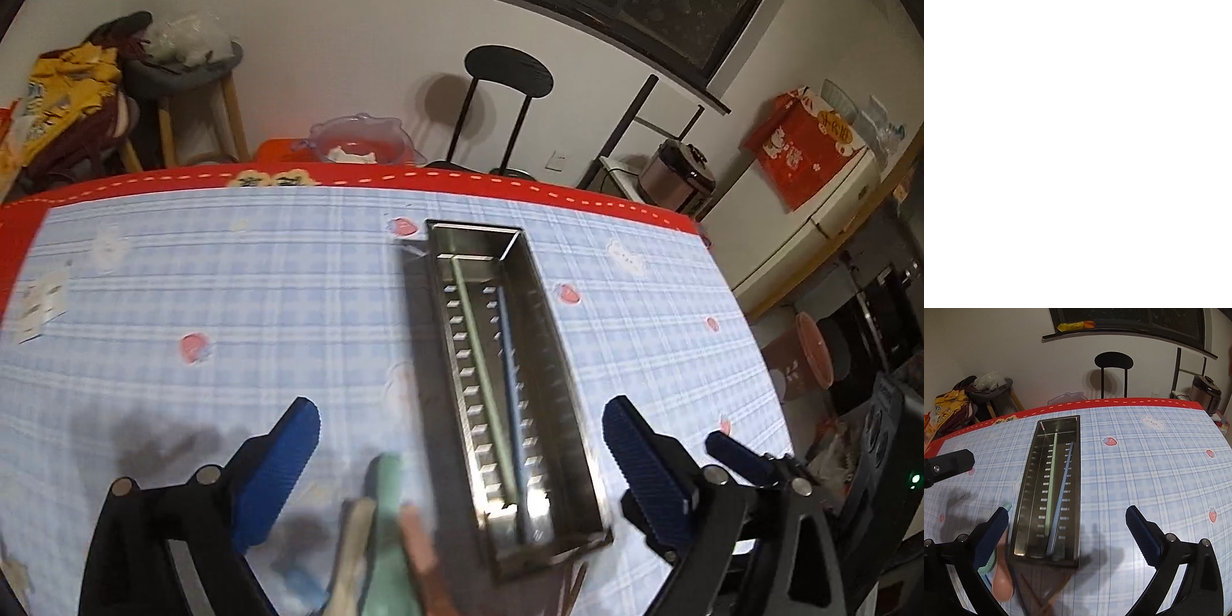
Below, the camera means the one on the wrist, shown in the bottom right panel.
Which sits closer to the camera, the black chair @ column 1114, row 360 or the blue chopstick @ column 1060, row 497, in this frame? blue chopstick
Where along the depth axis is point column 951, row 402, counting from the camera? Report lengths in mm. 618
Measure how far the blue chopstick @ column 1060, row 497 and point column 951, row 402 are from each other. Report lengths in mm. 980
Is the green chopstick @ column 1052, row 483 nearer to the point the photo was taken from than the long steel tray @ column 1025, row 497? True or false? false
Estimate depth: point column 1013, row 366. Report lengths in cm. 86.9
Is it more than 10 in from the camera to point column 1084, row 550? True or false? false
